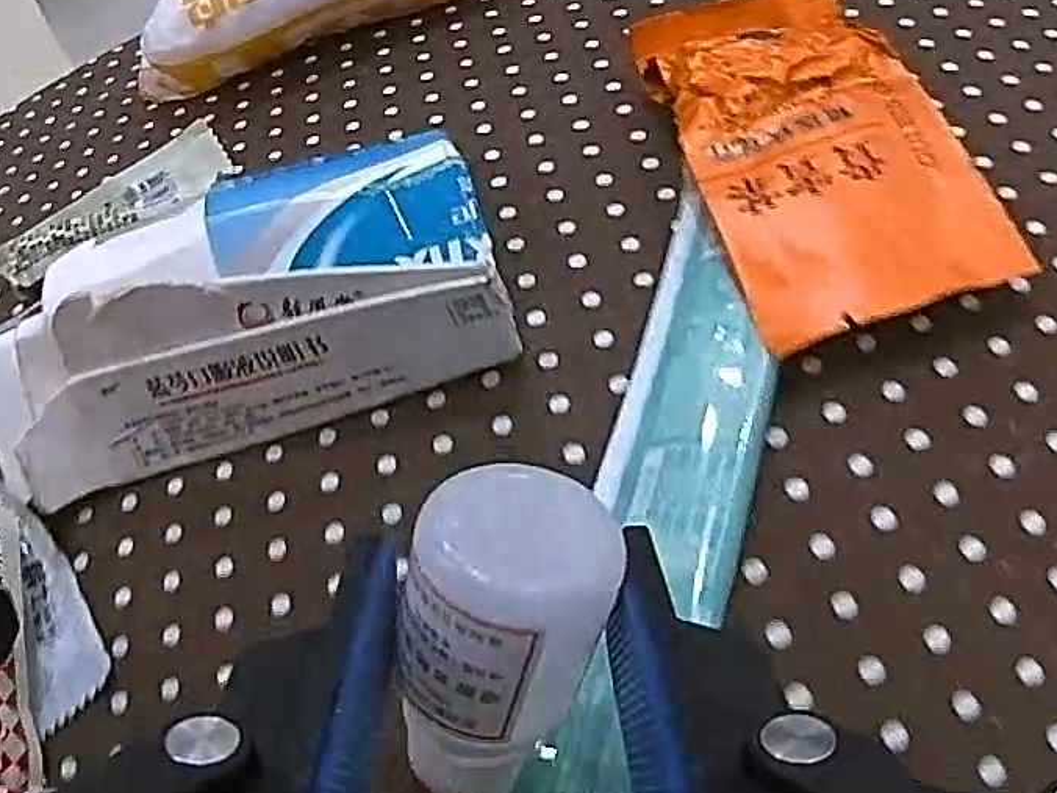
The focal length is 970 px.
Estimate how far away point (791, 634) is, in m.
0.137
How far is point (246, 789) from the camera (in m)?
0.075
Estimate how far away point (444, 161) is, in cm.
19.1
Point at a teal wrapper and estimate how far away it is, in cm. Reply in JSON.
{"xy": [690, 418], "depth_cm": 16.3}
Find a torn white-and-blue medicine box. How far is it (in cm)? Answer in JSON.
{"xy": [263, 354], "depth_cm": 18.0}
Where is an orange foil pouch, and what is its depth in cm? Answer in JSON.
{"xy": [838, 168], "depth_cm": 18.1}
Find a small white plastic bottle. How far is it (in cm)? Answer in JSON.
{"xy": [504, 621], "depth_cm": 9.6}
